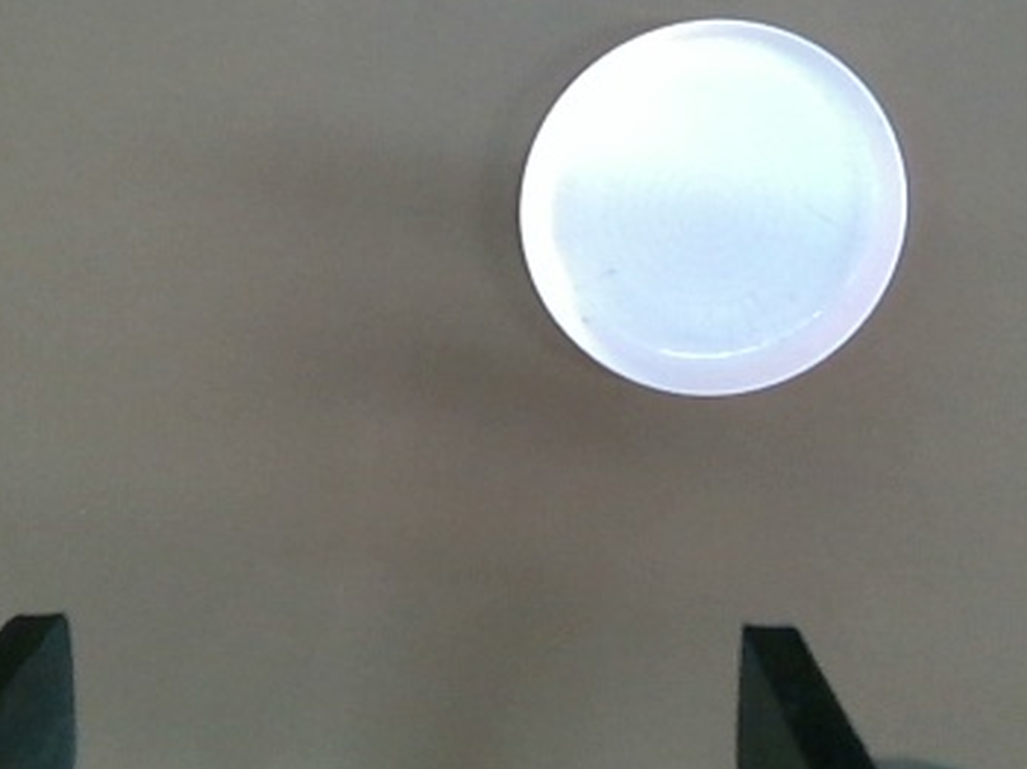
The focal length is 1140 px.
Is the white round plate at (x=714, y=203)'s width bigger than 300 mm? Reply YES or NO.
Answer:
NO.
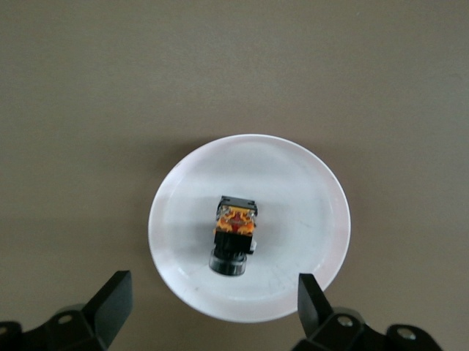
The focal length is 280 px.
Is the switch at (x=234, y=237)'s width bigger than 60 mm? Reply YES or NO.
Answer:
NO.
